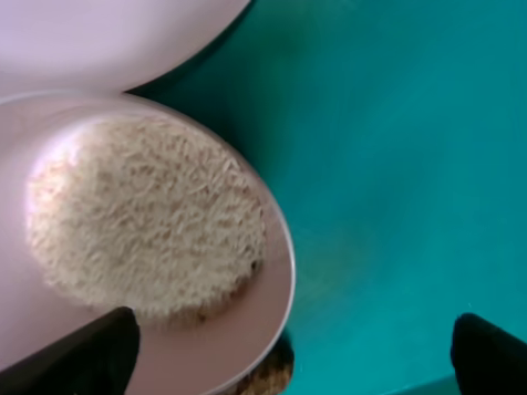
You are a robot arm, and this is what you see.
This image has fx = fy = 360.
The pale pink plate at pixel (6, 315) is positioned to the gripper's left.
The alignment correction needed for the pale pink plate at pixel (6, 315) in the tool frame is 4 inches to the left and 1 inch down.
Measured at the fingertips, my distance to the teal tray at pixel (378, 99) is 4 inches.
